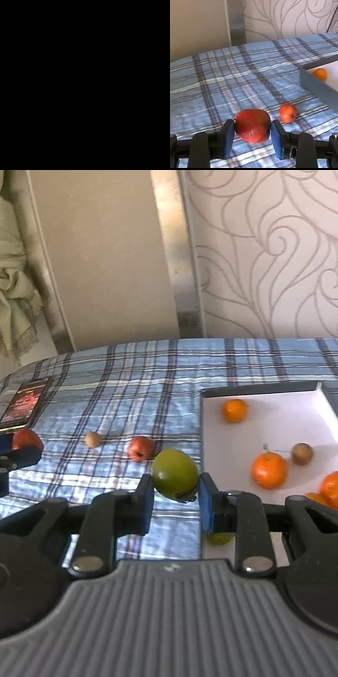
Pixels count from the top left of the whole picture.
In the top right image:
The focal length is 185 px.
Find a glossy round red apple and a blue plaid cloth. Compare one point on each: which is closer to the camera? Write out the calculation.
Glossy round red apple: at (252, 129), depth ≈ 14.4 cm
Blue plaid cloth: at (209, 74), depth ≈ 44.4 cm
Compare the depths: 14.4 < 44.4
Answer: glossy round red apple
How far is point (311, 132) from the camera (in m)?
0.278
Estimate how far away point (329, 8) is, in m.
0.743
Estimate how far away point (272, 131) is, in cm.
13.3
